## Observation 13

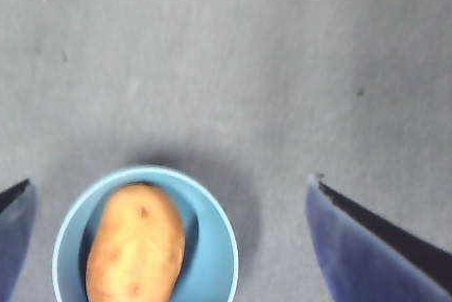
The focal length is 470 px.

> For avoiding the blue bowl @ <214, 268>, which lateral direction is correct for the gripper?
Left
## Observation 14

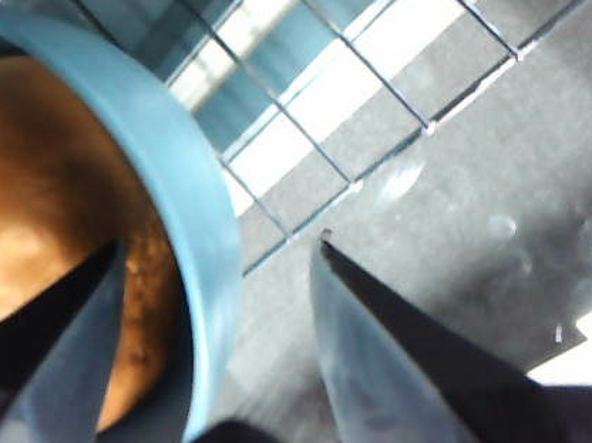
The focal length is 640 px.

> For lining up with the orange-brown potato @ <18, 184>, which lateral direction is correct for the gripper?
Left
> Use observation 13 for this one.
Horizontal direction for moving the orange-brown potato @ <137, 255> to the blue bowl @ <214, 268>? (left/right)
Right
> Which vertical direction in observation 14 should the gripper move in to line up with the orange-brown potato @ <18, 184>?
Up
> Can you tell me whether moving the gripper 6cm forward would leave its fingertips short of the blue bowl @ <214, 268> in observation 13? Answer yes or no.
Yes
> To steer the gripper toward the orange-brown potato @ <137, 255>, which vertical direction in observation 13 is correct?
Down
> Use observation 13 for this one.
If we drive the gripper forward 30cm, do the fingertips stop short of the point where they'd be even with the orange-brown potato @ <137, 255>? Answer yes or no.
No
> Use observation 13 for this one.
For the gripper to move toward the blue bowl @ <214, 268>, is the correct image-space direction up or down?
Down
